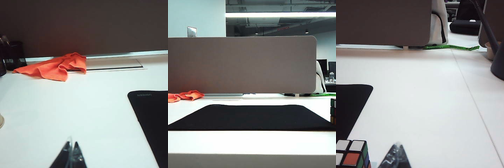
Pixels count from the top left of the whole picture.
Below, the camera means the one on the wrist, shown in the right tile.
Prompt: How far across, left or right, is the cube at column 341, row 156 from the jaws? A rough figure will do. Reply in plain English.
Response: To be in line with the cube at column 341, row 156, the fingertips should slide 0.08 meters left.

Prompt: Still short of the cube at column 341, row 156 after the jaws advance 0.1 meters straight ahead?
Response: No

